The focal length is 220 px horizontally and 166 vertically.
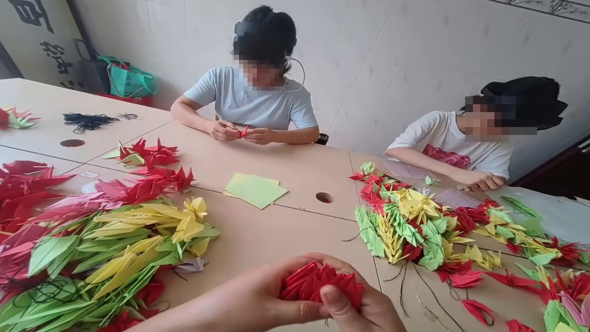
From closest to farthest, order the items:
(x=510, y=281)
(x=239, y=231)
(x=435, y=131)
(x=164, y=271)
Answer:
(x=164, y=271) < (x=239, y=231) < (x=510, y=281) < (x=435, y=131)

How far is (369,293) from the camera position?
0.623ft

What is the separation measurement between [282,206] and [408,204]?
1.086 feet

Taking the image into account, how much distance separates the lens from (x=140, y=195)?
362 millimetres

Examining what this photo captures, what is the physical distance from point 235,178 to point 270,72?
1.890ft

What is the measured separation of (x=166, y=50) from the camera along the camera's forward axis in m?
1.648

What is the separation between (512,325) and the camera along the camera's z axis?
1.311ft

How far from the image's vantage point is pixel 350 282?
182mm

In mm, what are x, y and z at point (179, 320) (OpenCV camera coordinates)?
(-93, 164, 156)

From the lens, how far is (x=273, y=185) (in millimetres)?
613

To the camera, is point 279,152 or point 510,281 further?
point 279,152

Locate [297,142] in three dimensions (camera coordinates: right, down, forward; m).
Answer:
(0.005, -0.120, 0.914)

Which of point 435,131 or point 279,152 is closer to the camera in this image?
point 279,152

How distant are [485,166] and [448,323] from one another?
3.062ft

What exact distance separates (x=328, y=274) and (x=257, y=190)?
414 mm

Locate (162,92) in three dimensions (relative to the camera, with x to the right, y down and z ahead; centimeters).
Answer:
(-107.3, -77.0, 181.1)

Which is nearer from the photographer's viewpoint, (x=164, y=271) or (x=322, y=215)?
(x=164, y=271)

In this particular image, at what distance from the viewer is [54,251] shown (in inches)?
9.78

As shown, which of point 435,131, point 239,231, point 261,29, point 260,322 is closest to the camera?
point 260,322

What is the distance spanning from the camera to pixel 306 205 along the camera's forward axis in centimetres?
57.1

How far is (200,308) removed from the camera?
0.530 ft

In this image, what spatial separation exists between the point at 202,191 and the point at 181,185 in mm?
52

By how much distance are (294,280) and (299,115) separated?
862 millimetres
